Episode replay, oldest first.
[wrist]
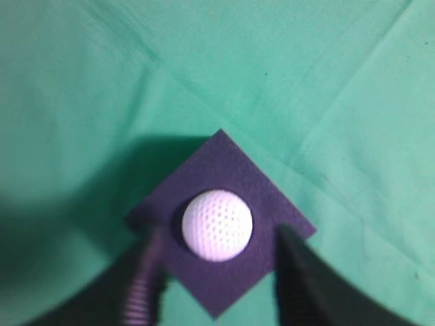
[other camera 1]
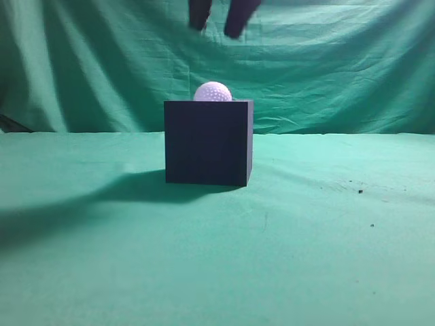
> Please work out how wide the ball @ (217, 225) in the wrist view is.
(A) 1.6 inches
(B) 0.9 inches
(A)
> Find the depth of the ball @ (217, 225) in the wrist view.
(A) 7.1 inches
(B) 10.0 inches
(A)
